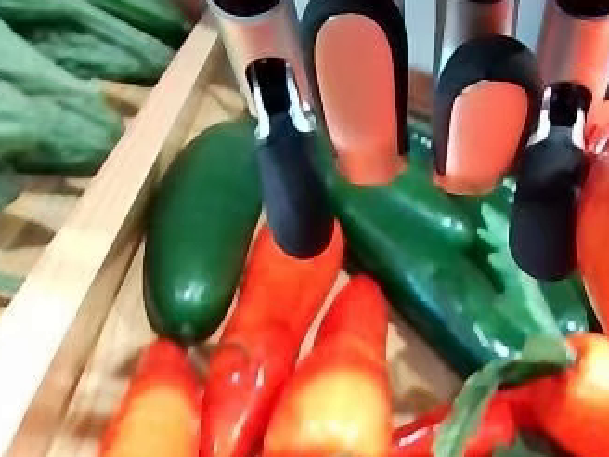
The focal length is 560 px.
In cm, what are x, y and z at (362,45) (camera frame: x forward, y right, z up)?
(9.4, 1.0, 3.0)

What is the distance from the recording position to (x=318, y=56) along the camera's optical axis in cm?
9.7

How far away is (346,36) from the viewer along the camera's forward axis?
0.092 meters

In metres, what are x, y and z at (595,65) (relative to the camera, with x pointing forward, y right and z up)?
(0.095, 0.052, 0.030)

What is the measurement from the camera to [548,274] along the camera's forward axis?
0.102 m

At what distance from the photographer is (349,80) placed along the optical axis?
10.0cm

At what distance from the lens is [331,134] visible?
0.109 metres

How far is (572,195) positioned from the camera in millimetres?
93

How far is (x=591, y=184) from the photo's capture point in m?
0.078

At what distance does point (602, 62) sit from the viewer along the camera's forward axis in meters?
0.095

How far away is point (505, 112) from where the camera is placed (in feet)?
0.310
